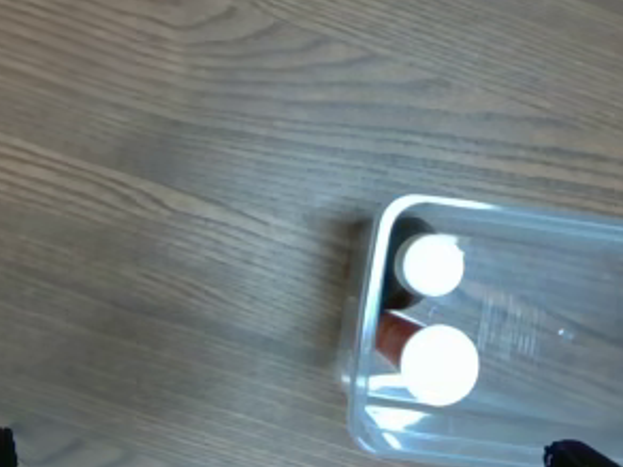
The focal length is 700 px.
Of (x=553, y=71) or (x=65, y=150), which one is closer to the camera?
(x=65, y=150)

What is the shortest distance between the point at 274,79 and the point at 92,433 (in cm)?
24.4

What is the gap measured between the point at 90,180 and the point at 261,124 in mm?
110

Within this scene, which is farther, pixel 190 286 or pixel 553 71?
pixel 553 71

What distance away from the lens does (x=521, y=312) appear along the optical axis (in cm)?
45.8

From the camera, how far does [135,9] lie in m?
0.421

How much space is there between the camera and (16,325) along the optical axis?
40.6cm

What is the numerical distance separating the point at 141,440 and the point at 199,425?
0.117 ft

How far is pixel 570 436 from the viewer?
0.462m

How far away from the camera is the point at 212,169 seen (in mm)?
427

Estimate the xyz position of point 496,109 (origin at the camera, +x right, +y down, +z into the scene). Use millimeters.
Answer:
(120, -81, 458)

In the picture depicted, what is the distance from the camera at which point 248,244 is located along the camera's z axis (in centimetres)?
43.0

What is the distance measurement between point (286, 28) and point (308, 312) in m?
0.179

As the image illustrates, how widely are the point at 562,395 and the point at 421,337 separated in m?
0.207

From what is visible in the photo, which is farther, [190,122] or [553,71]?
[553,71]

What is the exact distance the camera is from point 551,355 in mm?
461

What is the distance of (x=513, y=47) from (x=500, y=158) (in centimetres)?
7.4

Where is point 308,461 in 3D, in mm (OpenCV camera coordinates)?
(-3, 142, 433)

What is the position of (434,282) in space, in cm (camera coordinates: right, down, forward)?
(5.6, 2.3, 32.7)

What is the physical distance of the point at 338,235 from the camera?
1.440 ft

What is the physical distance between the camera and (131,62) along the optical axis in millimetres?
420
